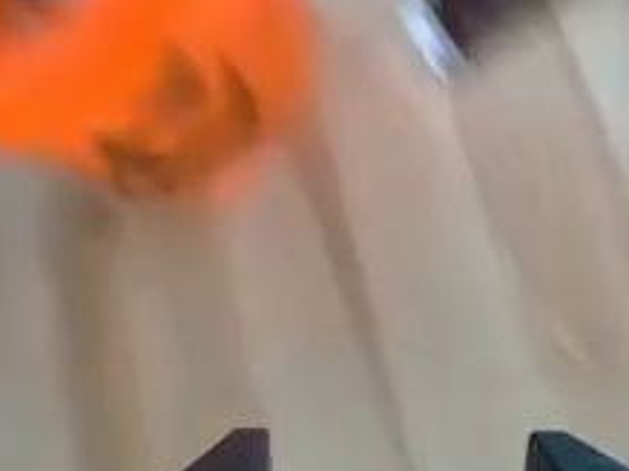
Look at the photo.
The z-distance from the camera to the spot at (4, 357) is 37.0 centimeters.
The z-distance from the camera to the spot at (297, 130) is 34.4 centimeters.
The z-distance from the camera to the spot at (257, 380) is 31.5 centimeters.
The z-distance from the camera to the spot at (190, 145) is 31.6 centimeters.
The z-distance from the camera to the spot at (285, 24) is 33.1 centimeters.
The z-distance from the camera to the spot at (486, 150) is 30.7 centimeters.
